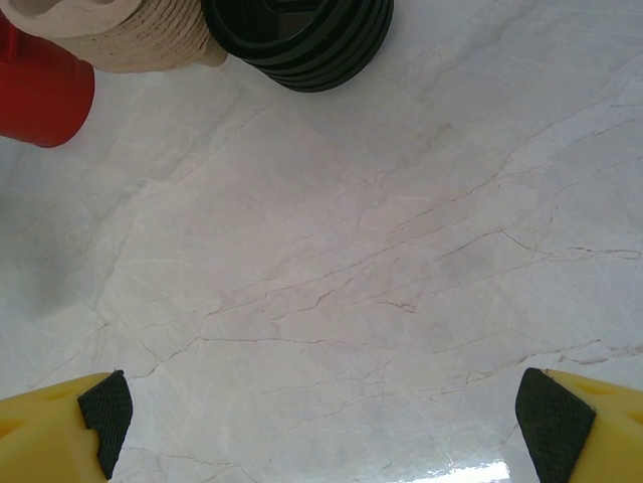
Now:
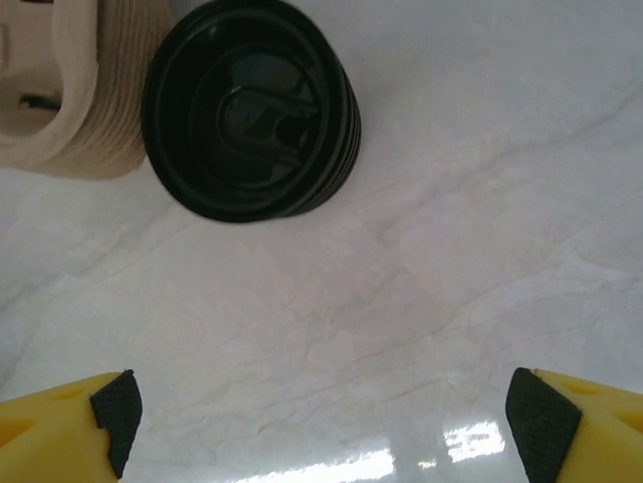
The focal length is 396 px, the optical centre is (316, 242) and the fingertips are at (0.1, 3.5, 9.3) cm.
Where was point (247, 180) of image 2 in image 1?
[285, 29]
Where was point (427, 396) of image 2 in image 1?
[484, 249]
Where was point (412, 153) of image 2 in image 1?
[448, 15]
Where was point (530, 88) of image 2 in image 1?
out of view
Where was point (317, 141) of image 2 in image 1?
out of view
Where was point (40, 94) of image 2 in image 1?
out of view
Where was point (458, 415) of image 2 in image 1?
[518, 266]
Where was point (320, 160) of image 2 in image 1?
out of view
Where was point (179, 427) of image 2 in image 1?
[246, 304]
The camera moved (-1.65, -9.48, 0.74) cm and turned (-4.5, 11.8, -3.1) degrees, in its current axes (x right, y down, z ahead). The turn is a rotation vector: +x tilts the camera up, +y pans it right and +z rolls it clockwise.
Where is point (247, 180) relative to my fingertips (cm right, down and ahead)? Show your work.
Same point in image 1: (285, 29)
Lens distortion: small
With the camera's turn undone = (285, 29) rotated by (4.5, -11.8, 3.1) degrees = (210, -26)
Shift in y = -26 - 180 = -206 px
Pixels from centre = -26 - 242 = -268 px
Depth = (focal length * move down - pixels from centre * move ahead) / shift = (396 * (-9.48) - (-268) * 0.74) / (-206) = (-3754.08 - (-198.32)) / (-206) = -3555.76 / (-206) = 17.3 cm
Right of the camera = (x - centre x) * depth / focal length = (247 - 316) * 17.3 / 396 = -3.0 cm
Down from the camera = (y - centre y) * depth / focal length = (180 - 242) * 17.3 / 396 = -2.7 cm
From the fingertips = (right, down, depth) - fingertips = (-3.0, -2.7, 17.3) - (0.1, 3.5, 9.3) = (-3.1, -6.2, 8.0) cm
Between the fingers? no
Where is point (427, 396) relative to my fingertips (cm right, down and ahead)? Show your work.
Same point in image 1: (484, 249)
Lens distortion: small
With the camera's turn undone = (484, 249) rotated by (4.5, -11.8, 3.1) degrees = (395, 225)
Shift in y = 225 - 396 = -171 px
Pixels from centre = 225 - 242 = -17 px
Depth = (focal length * move down - pixels from centre * move ahead) / shift = (396 * (-9.48) - (-17) * 0.74) / (-171) = (-3754.08 - (-12.58)) / (-171) = -3741.5 / (-171) = 21.9 cm
Right of the camera = (x - centre x) * depth / focal length = (427 - 316) * 21.9 / 396 = 6.1 cm
Down from the camera = (y - centre y) * depth / focal length = (396 - 242) * 21.9 / 396 = 8.5 cm
From the fingertips = (right, down, depth) - fingertips = (6.1, 8.5, 21.9) - (0.1, 3.5, 9.3) = (6.0, 5.0, 12.6) cm
Between the fingers? no
